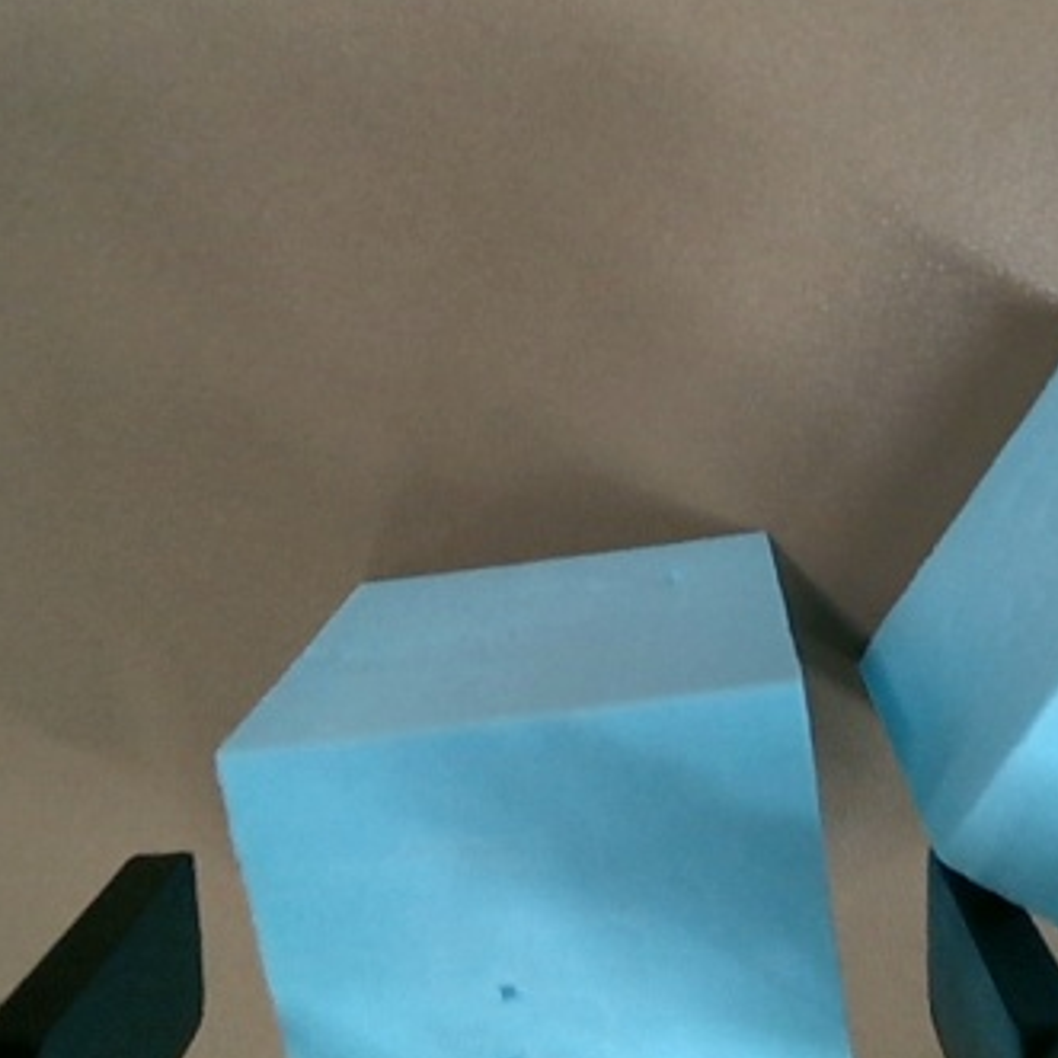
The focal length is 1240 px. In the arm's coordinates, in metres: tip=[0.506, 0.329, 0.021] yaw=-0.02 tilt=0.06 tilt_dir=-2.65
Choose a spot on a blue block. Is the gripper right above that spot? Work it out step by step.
Blue block: at (544, 877)
Where the gripper would land: (562, 870)
Gap right in the picture: about 0.003 m
Gap up in the picture: about 0.019 m
Picture right, in the arm's axes = (cos(yaw), sin(yaw)) = (cos(-0.02), sin(-0.02)) = (1.000, -0.020)
Picture up, in the arm's axes = (-sin(yaw), cos(yaw)) = (0.020, 1.000)
Move = gap right * picture right + gap up * picture up = 0.003 * (1.000, -0.020) + 0.019 * (0.020, 1.000) = (0.003, 0.019) m
Target = tip + move = (0.506, 0.329) + (0.003, 0.019) = (0.509, 0.348) m
Distance to move = sqrt(0.003^2 + 0.019^2) = 0.019 m
Lined up (within 0.02 m)? 0.019 < 0.02, so yes
